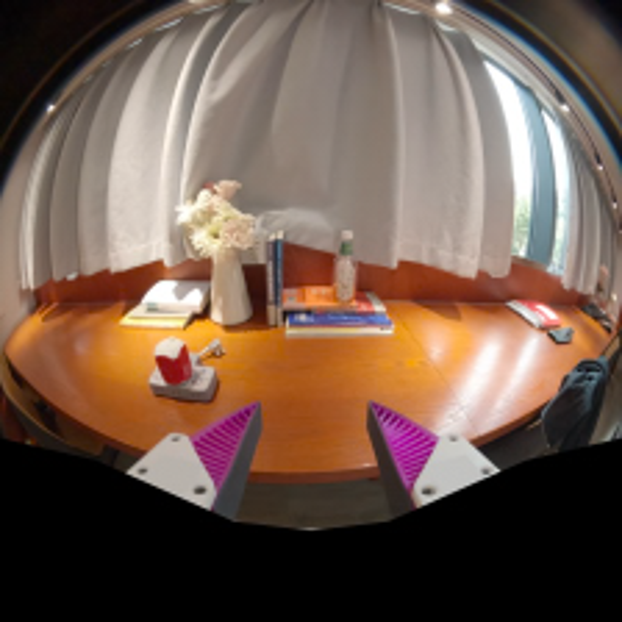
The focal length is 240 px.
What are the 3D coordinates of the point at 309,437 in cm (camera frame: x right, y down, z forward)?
(-0.3, 20.4, 35.3)

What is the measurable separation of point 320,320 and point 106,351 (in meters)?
0.641

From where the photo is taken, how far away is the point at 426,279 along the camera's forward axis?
825 millimetres

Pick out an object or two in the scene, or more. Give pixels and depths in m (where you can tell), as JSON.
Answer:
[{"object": "clear bottle", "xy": [345, 265]}, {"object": "open book", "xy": [170, 301], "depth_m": 0.654}]

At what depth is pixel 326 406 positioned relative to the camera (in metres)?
0.415

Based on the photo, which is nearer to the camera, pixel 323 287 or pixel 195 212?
pixel 195 212

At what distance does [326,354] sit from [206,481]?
0.504 m

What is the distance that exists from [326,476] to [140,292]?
91.7cm

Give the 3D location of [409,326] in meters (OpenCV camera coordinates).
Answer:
(0.292, 0.047, 0.683)

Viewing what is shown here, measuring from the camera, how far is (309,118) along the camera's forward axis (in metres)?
0.554

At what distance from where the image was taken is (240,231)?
53.3 centimetres

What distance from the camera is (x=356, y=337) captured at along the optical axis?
628 millimetres

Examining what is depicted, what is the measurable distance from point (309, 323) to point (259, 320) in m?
0.154

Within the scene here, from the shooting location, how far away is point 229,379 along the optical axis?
0.469 metres

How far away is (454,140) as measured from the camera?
51.5 cm

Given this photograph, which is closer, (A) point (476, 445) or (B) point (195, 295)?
(A) point (476, 445)

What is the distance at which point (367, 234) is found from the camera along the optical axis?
2.143 ft

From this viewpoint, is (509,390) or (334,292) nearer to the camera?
(509,390)
